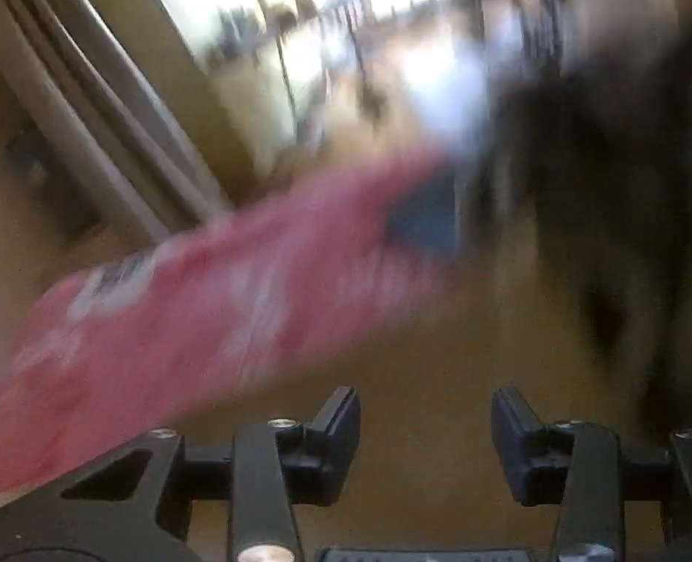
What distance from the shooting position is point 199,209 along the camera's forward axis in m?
1.708

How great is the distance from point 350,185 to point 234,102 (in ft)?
5.144

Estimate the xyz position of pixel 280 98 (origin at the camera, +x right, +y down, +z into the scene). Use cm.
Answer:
(-29.3, -76.3, 221.9)

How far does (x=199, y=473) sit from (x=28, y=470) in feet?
1.837

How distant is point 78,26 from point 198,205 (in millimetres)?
694

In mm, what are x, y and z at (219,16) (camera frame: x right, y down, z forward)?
(-539, -1037, 1969)

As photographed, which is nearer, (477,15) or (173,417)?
(173,417)

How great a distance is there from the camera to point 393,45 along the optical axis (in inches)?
92.03

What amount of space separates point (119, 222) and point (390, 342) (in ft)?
4.468

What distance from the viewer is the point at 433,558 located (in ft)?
0.188

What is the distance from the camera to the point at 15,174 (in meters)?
1.473

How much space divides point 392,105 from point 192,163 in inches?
31.24

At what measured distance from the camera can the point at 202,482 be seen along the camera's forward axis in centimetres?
8.8

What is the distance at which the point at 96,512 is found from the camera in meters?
0.066

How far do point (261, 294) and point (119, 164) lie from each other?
122.7 cm

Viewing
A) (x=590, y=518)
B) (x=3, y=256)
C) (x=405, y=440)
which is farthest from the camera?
(x=3, y=256)

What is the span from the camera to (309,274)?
48.9cm

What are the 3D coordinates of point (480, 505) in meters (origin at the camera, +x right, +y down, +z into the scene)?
(0.065, 0.115, 0.256)

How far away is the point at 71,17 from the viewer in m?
1.346

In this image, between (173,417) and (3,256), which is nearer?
(173,417)

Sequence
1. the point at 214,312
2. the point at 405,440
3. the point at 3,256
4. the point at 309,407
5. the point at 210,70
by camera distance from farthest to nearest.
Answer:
the point at 210,70
the point at 3,256
the point at 214,312
the point at 309,407
the point at 405,440

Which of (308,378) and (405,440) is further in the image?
(308,378)

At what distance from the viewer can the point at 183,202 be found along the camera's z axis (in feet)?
5.474
